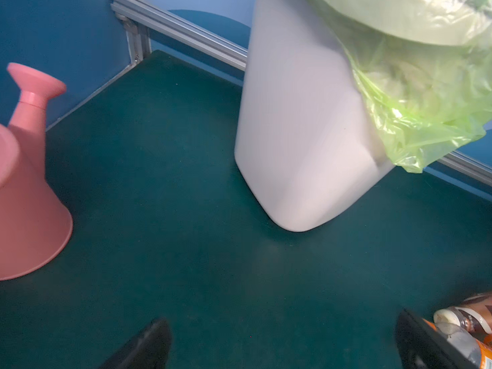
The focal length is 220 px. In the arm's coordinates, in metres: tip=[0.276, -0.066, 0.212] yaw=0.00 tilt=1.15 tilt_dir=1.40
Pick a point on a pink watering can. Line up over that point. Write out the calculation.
Pink watering can: at (17, 221)
Where the gripper would land: (213, 355)
Offset right in the image: about -0.185 m
Offset up in the image: about 0.082 m
Image right, in the arm's axes = (cos(yaw), sin(yaw)) = (cos(0.00), sin(0.00)) = (1.000, 0.000)
Image up, in the arm's axes = (-sin(yaw), cos(yaw)) = (0.000, 1.000)
Move = offset right * image right + offset up * image up = -0.185 * (1.000, 0.000) + 0.082 * (0.000, 1.000) = (-0.185, 0.082) m
New position = tip + move = (0.276, -0.066) + (-0.185, 0.082) = (0.091, 0.016) m
Distance to move = sqrt((-0.185)^2 + 0.082^2) = 0.202 m
Lined up before the move (within 0.02 m)? 0.202 >= 0.02, so no
